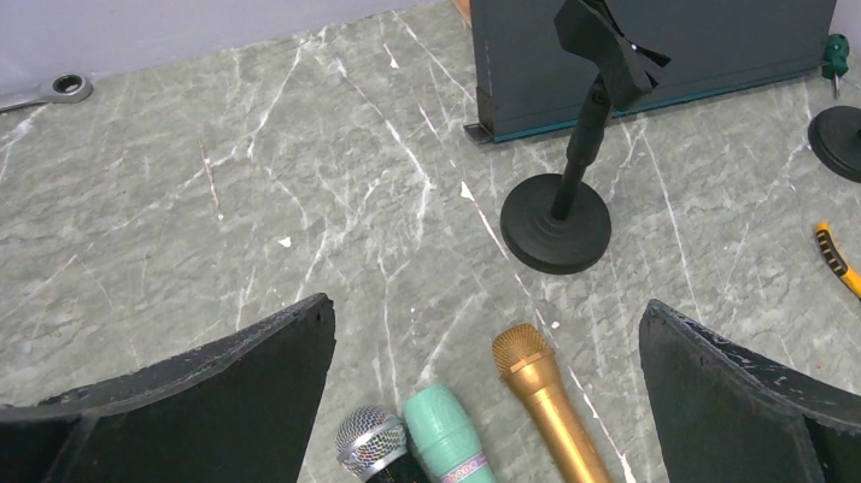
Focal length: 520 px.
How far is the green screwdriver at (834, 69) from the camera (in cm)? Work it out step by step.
True size ≈ 7.9 cm
Edge pixels: (833, 94), (837, 34)
Size in the image = √((837 - 833)² + (94 - 34)²) = 60 px
Distance from the camera = focal length × true size / size in the image = 520 × 7.9 / 60 = 68.5 cm
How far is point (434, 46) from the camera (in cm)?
62.4
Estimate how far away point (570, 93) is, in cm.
54.3
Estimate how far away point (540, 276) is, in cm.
49.1
